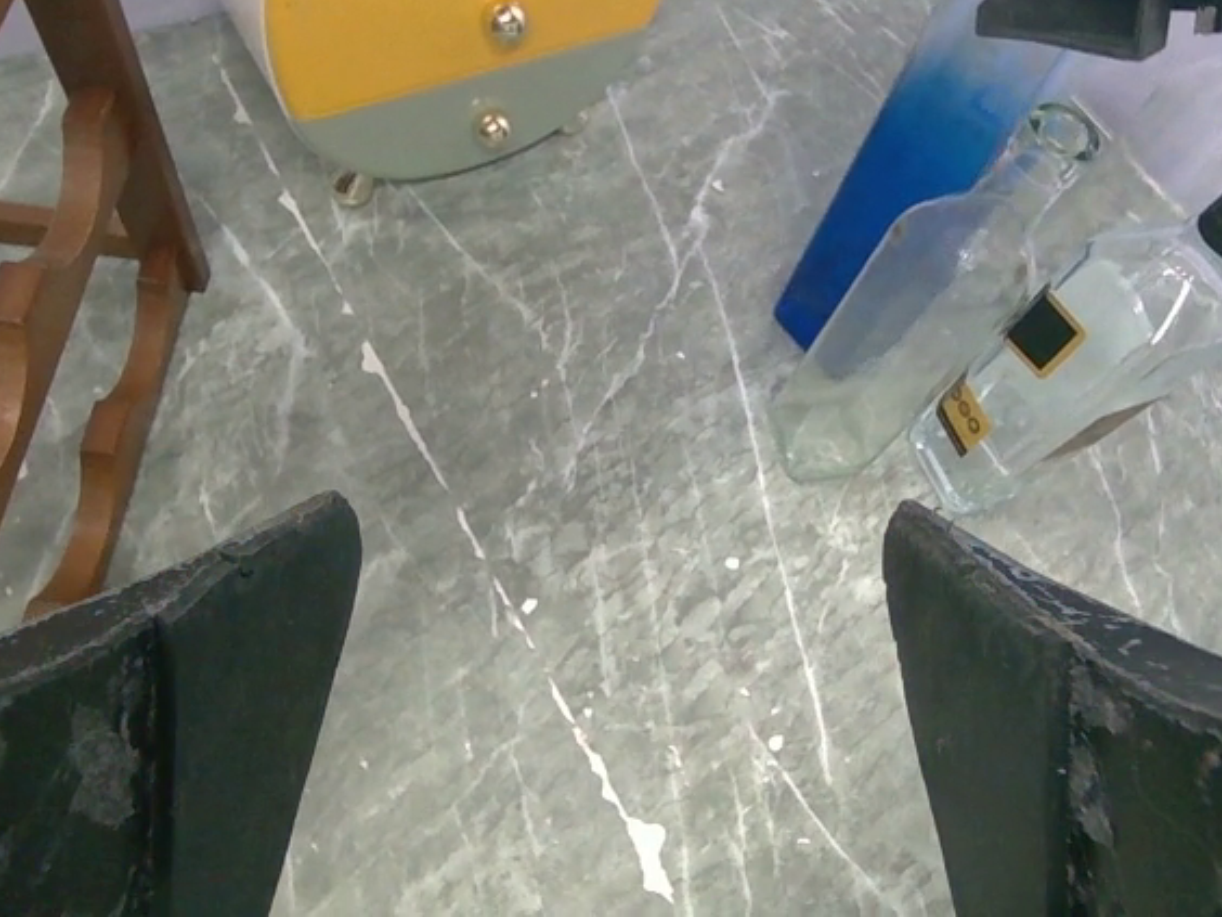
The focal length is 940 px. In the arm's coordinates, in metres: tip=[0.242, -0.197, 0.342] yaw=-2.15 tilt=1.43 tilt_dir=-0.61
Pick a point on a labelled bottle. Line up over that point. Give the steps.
Labelled bottle: pixel (1140, 315)
Where the gripper would land: (474, 799)
Offset right in the image ≈ 0.252 m
Offset up in the image ≈ 0.178 m
Image right, in the arm's axes = (cos(yaw), sin(yaw)) = (cos(-2.15), sin(-2.15)) = (-0.547, -0.837)
Image up, in the arm's axes = (-sin(yaw), cos(yaw)) = (0.837, -0.547)
Move = offset right * image right + offset up * image up = 0.252 * (-0.547, -0.837) + 0.178 * (0.837, -0.547) = (0.011, -0.308) m
Target = tip + move = (0.242, -0.197) + (0.011, -0.308) = (0.253, -0.505) m
Distance to move = sqrt(0.011^2 + (-0.308)^2) = 0.308 m
Already lined up (within 0.02 m)? 0.308 >= 0.02, so no
